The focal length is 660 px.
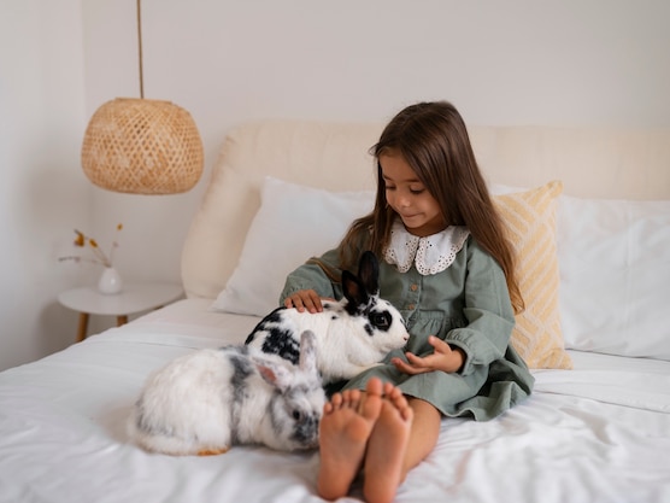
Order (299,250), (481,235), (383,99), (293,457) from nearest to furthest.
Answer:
1. (293,457)
2. (481,235)
3. (299,250)
4. (383,99)

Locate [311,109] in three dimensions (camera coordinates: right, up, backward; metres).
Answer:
(-0.07, 0.45, -2.09)

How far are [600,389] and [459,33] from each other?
3.62 ft

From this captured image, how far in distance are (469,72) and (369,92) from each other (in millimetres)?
304

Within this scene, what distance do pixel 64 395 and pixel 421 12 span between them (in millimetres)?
1413

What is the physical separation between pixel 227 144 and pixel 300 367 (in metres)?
1.11

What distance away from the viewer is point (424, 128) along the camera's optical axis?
1280mm

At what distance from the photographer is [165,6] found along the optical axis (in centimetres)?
219

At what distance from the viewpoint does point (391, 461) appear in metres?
0.87

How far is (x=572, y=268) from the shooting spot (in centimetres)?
152

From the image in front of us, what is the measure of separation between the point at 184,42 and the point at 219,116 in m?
0.27

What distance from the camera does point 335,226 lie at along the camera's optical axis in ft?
5.49

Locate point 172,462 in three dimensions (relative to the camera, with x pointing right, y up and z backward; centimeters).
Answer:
(-24, -31, -96)

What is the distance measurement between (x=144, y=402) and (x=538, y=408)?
0.70 m

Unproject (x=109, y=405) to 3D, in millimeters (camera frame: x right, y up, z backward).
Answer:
(-399, -272, -1168)

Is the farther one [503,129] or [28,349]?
[28,349]

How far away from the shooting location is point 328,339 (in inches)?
47.3

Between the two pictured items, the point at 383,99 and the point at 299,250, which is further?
the point at 383,99

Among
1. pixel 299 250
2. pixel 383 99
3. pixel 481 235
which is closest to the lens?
pixel 481 235

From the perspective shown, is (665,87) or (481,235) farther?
(665,87)

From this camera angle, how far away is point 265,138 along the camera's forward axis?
196cm

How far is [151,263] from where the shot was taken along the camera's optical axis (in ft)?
7.87

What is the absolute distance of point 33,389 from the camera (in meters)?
1.21
